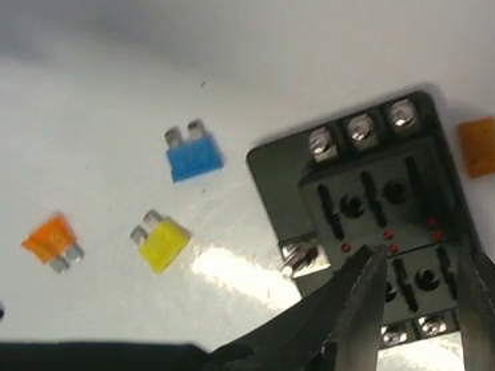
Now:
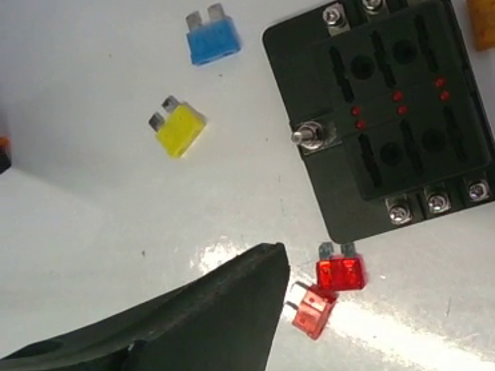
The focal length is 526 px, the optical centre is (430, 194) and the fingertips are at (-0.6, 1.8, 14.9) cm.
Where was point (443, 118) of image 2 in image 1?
[436, 257]
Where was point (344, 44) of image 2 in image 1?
[333, 182]
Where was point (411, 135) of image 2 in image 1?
[404, 273]
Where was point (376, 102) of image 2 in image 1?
[367, 240]
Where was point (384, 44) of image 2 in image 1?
[375, 183]
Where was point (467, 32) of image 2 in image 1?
[459, 158]
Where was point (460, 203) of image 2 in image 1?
[454, 327]
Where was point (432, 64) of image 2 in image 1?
[425, 206]
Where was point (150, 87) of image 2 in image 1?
[130, 200]
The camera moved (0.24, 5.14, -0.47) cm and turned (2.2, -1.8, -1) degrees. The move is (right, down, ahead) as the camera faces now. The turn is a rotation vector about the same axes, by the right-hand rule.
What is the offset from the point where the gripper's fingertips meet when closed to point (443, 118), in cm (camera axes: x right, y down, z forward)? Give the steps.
In image 1: (436, 257)
Lens distortion: small
With the camera's turn undone = (436, 257) rotated by (-2.2, 1.8, 1) degrees = (451, 278)
Disparity in y = 278 - 118 = 160 px
Pixels from centre = 278 - 194 = 84 px
Depth = (focal length * move down - pixels from centre * move ahead) / disparity = (526 * 5.14 - 84 * (-0.47)) / 160 = (2703.64 - (-39.48)) / 160 = 2743.12 / 160 = 17.1 cm
Right of the camera = (x - centre x) * depth / focal length = (443 - 430) * 17.1 / 526 = 0.4 cm
Down from the camera = (y - centre y) * depth / focal length = (118 - 194) * 17.1 / 526 = -2.5 cm
From the fingertips = (right, down, depth) - fingertips = (0.4, -2.5, 17.1) - (-0.6, 1.8, 14.9) = (1.0, -4.3, 2.2) cm
Between the fingers? no
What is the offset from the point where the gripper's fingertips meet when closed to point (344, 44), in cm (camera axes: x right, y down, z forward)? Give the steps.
In image 1: (333, 182)
Lens distortion: small
With the camera's turn undone = (333, 182) rotated by (-2.2, 1.8, 1) degrees = (350, 201)
Disparity in y = 201 - 44 = 157 px
Pixels from centre = 201 - 194 = 7 px
Depth = (focal length * move down - pixels from centre * move ahead) / disparity = (526 * 5.14 - 7 * (-0.47)) / 157 = (2703.64 - (-3.29)) / 157 = 2706.93 / 157 = 17.2 cm
Right of the camera = (x - centre x) * depth / focal length = (344 - 430) * 17.2 / 526 = -2.8 cm
Down from the camera = (y - centre y) * depth / focal length = (44 - 194) * 17.2 / 526 = -4.9 cm
From the fingertips = (right, down, depth) - fingertips = (-2.8, -4.9, 17.2) - (-0.6, 1.8, 14.9) = (-2.2, -6.7, 2.3) cm
Between the fingers? no
